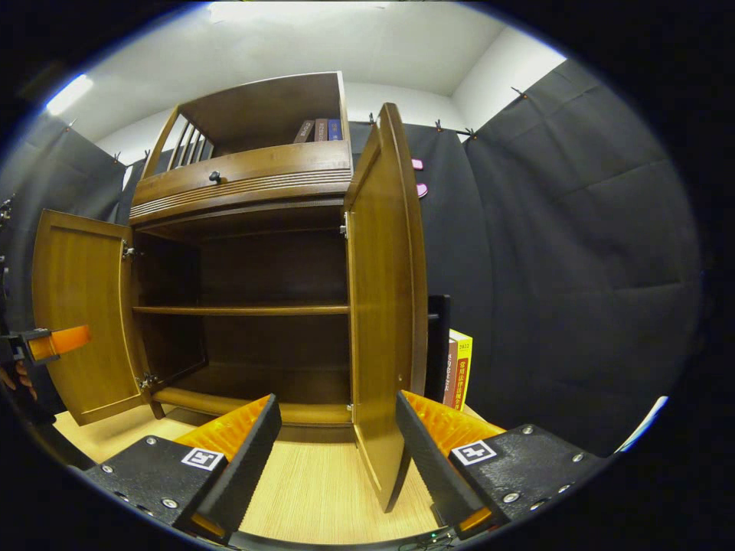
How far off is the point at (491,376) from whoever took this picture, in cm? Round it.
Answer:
Around 95 centimeters.
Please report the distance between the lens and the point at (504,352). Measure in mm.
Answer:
921 millimeters.
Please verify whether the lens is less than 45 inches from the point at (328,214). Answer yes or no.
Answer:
Yes
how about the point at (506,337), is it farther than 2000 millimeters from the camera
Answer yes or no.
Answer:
No
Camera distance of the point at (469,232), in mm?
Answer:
It's 1037 millimeters away.
